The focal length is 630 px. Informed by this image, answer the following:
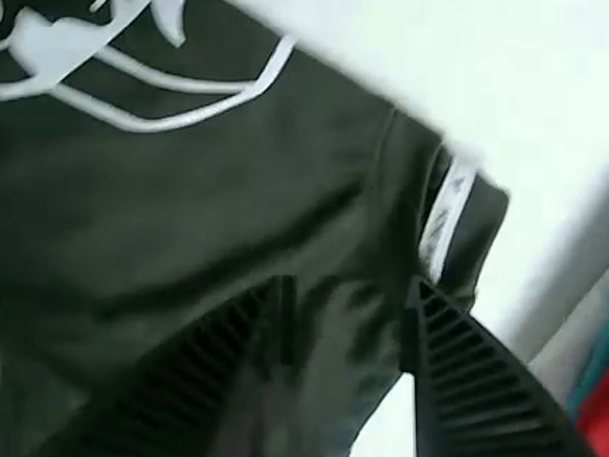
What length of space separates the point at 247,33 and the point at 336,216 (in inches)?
3.04

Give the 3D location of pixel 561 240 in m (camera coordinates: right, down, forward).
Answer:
(0.104, 0.005, 0.254)

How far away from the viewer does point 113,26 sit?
23.2 cm

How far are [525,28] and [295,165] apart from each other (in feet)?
0.343

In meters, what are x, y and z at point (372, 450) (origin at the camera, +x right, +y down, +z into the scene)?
(0.028, 0.090, 0.262)

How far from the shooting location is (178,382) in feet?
0.339

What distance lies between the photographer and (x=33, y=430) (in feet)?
0.818

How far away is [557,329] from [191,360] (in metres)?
0.194

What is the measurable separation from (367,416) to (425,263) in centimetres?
6.7

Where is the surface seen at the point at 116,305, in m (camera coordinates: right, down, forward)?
(-0.071, 0.029, 0.246)

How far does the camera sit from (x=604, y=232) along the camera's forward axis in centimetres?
25.5

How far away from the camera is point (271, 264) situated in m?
0.248

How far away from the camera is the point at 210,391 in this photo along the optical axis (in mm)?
102

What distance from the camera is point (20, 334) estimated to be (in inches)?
9.67

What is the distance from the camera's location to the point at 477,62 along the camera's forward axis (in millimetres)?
243

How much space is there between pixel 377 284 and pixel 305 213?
0.040m

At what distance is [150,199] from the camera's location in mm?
241

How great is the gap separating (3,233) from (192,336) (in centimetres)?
15.3
